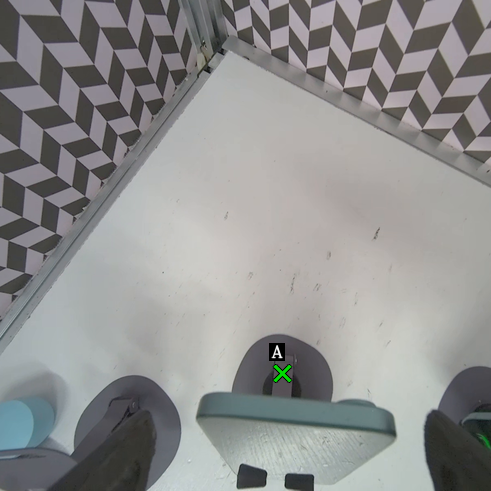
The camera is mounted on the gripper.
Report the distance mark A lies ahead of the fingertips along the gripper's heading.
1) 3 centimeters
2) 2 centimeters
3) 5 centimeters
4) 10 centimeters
4) 10 centimeters
